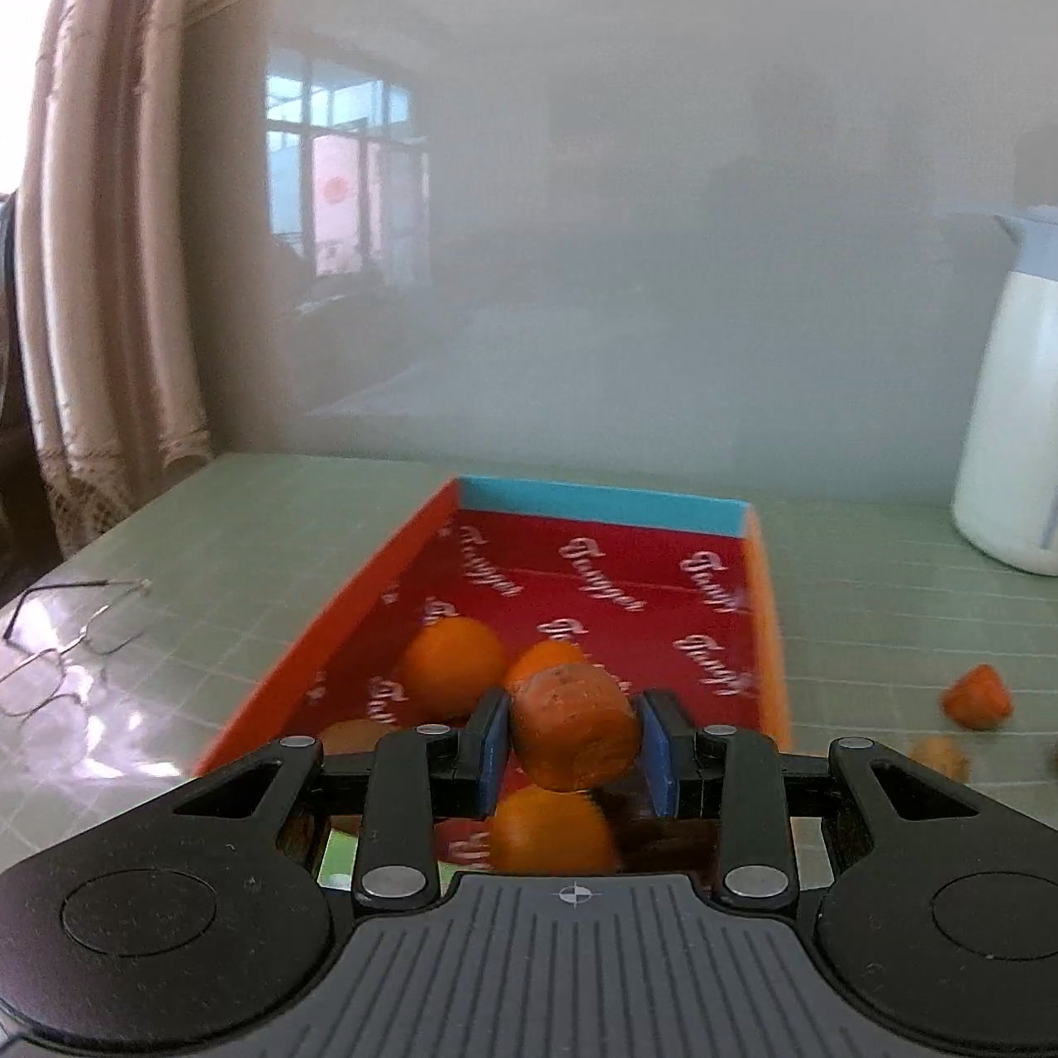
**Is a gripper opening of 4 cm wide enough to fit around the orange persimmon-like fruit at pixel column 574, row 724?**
yep

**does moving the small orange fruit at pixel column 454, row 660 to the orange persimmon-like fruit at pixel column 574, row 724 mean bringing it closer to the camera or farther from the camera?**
closer

